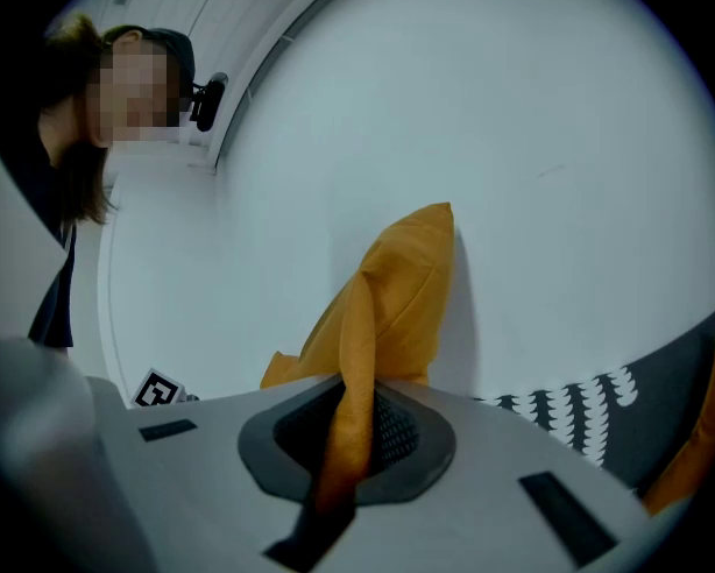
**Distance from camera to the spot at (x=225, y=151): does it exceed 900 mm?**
yes

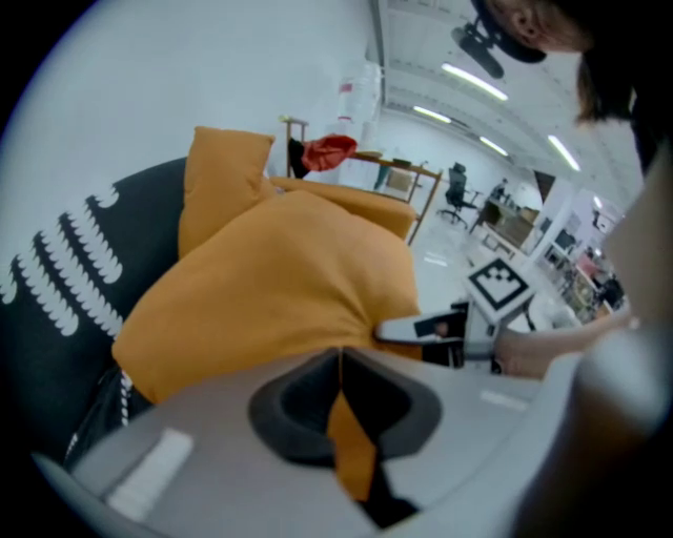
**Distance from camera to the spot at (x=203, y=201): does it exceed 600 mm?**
no

